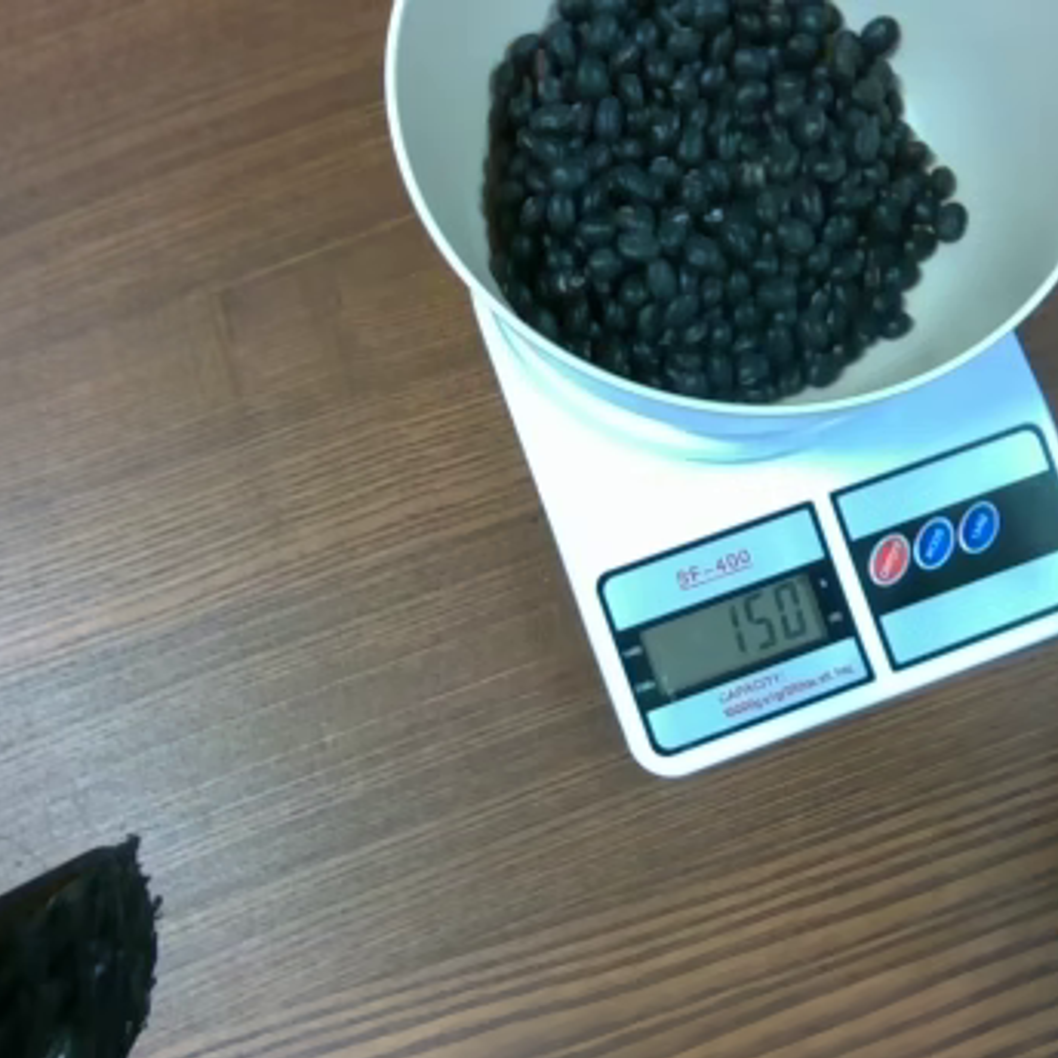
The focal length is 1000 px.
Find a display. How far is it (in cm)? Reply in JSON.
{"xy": [702, 647], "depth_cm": 28.9}
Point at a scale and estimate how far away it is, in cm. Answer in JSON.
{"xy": [804, 579], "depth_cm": 29.1}
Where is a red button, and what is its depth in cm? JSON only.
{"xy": [893, 552], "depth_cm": 29.3}
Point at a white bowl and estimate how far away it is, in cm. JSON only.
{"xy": [1001, 63], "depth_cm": 26.2}
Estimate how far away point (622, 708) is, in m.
0.285
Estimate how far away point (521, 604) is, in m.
0.308
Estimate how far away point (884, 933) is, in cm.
29.4
